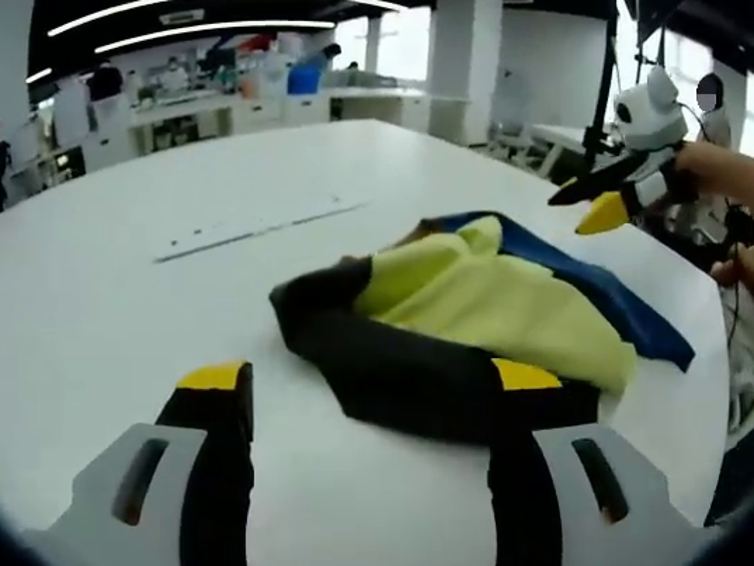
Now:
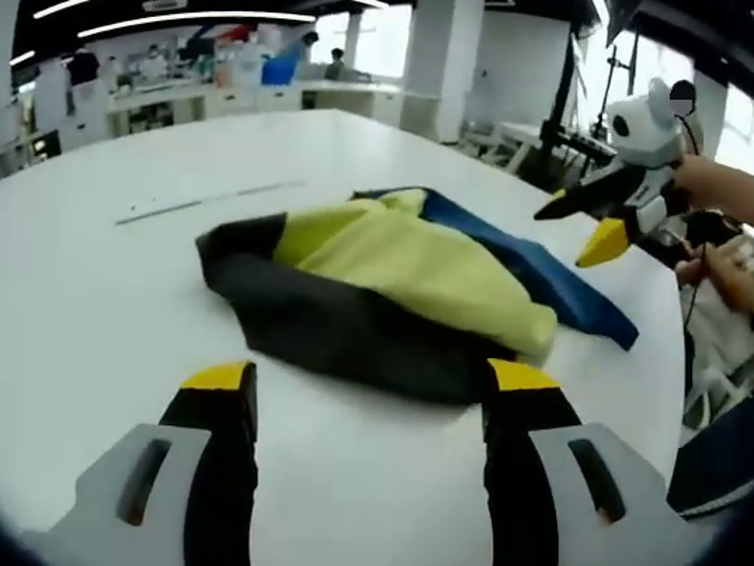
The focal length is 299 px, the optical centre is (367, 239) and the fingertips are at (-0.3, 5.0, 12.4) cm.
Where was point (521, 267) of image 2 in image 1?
[606, 303]
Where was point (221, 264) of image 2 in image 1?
[302, 322]
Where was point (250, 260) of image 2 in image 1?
[336, 317]
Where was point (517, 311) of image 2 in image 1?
[613, 357]
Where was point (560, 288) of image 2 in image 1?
[632, 317]
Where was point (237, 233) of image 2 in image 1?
[317, 285]
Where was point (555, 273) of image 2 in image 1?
[626, 301]
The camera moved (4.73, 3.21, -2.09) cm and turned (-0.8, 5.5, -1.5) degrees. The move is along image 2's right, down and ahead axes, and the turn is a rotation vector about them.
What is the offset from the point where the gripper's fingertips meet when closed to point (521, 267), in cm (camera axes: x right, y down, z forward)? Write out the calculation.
Same point in image 1: (606, 303)
Lens distortion: too large to triangulate
Depth by eye ≈ 25.2 cm
Right of the camera ≈ 14.4 cm
Down from the camera ≈ 2.6 cm
Offset = (right, down, depth) - fingertips = (14.4, 2.6, 25.2) - (-0.3, 5.0, 12.4) = (14.7, -2.4, 12.8) cm
Between the fingers? no
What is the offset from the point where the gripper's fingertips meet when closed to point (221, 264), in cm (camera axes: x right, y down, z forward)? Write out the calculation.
Same point in image 1: (302, 322)
Lens distortion: small
Corrected for the turn = (302, 322) rotated by (0.8, -5.5, 1.5) degrees = (269, 317)
Disparity in y = 317 - 264 = 53 px
Pixels from centre = 317 - 239 = 78 px
Depth = (focal length · move down - pixels from centre · move ahead) / disparity = (299 · 3.21 - 78 · (-2.09)) / 53 = (959.79 - (-163.02)) / 53 = 1122.81 / 53 = 21.2 cm
Right of the camera ≈ -11.5 cm
Down from the camera ≈ 1.9 cm
Offset = (right, down, depth) - fingertips = (-11.5, 1.9, 21.2) - (-0.3, 5.0, 12.4) = (-11.2, -3.1, 8.8) cm
Between the fingers? no
